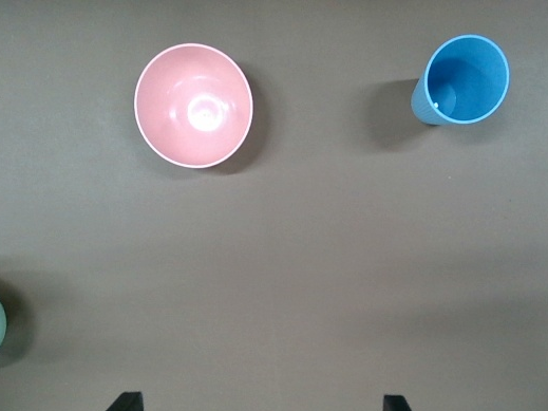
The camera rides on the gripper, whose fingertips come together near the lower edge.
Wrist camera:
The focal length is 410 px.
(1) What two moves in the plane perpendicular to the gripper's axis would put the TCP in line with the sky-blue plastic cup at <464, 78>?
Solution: 8.2in right; 8.8in up
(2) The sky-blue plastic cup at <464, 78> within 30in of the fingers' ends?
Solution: Yep
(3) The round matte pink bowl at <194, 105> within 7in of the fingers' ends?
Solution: Nope
